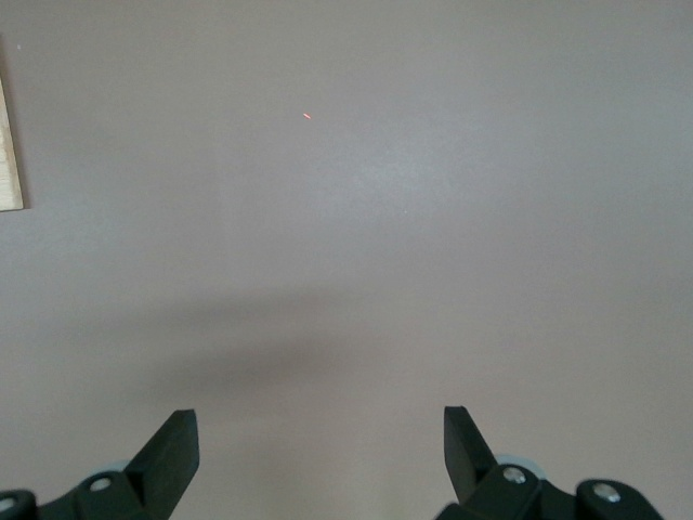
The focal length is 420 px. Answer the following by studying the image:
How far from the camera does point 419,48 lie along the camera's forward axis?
585 millimetres

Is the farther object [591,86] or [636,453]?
[636,453]

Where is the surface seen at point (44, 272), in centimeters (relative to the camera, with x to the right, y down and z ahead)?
(-43.6, 1.5, 59.5)

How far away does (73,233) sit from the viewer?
1.942ft

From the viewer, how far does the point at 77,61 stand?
57.2 cm

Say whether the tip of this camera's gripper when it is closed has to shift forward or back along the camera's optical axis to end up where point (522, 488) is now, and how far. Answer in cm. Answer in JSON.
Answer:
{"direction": "back", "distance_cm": 6.4}

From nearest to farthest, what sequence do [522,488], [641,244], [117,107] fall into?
[522,488] < [117,107] < [641,244]

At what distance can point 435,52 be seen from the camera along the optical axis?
0.587 meters

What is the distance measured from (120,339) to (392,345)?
1.305 feet

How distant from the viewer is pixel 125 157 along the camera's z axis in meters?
0.586

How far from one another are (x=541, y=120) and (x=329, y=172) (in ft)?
1.033

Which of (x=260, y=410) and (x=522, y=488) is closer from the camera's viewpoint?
(x=522, y=488)

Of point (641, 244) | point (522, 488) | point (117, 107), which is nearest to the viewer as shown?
point (522, 488)

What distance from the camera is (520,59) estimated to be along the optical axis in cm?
59.1

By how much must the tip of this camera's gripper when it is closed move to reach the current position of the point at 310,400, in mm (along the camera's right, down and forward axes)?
(-47, 147, 462)

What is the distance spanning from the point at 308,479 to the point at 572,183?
23.35 inches

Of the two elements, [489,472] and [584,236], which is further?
[584,236]

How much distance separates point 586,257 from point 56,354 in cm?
79.2

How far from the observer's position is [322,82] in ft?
1.921

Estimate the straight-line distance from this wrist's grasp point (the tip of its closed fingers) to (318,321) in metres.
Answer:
0.454

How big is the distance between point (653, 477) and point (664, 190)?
447 millimetres

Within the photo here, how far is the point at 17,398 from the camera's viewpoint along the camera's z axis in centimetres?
60.8

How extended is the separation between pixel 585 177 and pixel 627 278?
167mm

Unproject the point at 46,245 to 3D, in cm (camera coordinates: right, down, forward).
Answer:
(-43.2, -2.3, 59.2)

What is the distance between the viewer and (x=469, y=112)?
1.953 feet

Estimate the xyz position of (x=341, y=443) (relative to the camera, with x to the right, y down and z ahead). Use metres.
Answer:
(-0.012, 0.276, 0.633)

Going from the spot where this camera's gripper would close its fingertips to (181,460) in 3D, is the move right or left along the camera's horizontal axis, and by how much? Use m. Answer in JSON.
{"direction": "left", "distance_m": 0.044}
